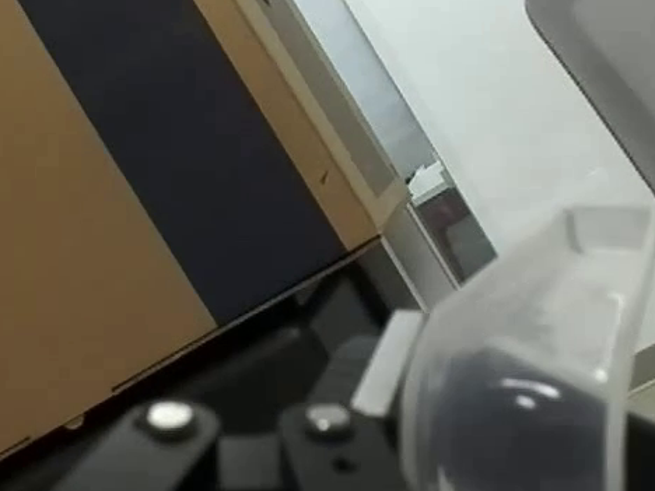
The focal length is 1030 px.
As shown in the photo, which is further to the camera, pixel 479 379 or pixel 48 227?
pixel 48 227

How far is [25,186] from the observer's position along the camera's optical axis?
1044 mm

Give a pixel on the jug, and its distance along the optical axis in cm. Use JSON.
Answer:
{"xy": [525, 453], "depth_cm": 14.7}

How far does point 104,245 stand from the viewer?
1.040 metres

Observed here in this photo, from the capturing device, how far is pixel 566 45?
3.727ft

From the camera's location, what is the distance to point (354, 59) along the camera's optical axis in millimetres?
3659

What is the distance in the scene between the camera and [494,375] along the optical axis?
0.494 ft

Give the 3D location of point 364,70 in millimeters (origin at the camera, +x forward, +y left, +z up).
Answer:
(3658, -125, 618)

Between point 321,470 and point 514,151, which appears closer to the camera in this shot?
point 321,470

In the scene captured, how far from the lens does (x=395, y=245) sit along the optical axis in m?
1.376

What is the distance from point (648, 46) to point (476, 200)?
250.8 cm

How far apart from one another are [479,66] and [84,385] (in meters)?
2.724

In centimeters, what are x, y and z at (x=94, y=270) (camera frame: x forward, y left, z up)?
(104.6, 24.1, -2.6)

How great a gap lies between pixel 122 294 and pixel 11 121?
0.212 metres

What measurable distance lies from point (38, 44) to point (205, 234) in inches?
10.07

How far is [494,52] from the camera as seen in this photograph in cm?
354.8

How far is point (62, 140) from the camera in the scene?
102.9 cm

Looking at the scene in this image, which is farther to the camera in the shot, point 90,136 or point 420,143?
point 420,143
